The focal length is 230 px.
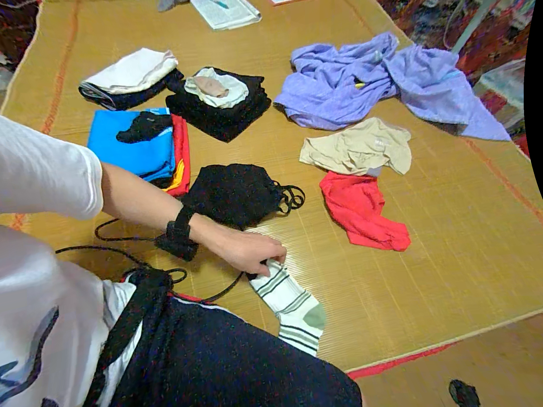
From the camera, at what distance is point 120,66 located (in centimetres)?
74.1

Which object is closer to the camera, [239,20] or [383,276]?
[383,276]

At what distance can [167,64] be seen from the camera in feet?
2.44

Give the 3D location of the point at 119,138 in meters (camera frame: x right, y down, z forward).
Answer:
(-0.379, -0.162, 0.574)

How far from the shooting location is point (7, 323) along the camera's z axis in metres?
0.18

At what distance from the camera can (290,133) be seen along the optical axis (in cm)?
67.9

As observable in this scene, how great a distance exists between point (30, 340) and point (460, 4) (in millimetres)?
2162

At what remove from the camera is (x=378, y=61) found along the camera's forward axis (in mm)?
811

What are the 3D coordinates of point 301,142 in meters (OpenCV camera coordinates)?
(0.086, -0.176, 0.662)

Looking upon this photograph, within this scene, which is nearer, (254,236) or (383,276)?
(254,236)

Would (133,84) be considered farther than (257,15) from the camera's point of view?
No

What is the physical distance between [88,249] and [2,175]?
33.7 centimetres

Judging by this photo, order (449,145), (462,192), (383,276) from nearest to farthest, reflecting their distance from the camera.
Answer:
(383,276) → (462,192) → (449,145)

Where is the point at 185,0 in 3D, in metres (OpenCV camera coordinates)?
(-0.384, -0.913, 1.036)

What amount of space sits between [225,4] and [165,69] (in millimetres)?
582

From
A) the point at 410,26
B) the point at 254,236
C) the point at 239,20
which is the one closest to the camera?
the point at 254,236

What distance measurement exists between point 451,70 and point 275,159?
661 mm

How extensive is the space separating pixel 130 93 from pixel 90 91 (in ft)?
0.36

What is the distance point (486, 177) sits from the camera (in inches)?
23.89

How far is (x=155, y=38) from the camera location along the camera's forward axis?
40.22 inches

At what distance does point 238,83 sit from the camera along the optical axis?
0.67 metres

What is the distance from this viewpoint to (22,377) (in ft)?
0.63

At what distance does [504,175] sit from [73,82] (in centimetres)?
129.9
